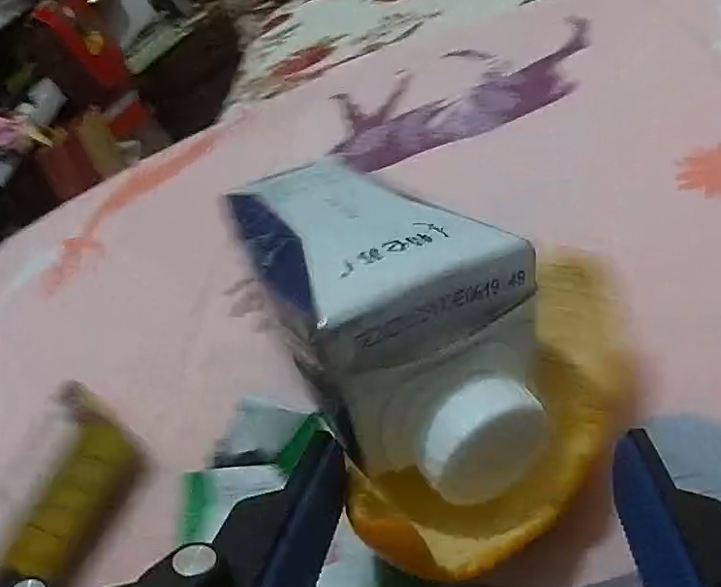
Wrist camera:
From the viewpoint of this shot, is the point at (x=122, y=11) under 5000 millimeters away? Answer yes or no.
yes
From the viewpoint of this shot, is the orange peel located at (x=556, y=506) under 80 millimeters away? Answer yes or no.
no
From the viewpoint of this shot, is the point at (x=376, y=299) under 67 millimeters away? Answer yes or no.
no
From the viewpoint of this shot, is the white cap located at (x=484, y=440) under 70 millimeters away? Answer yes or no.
no
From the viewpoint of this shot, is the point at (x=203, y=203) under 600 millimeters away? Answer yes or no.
yes
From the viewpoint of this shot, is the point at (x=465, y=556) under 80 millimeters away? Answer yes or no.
no
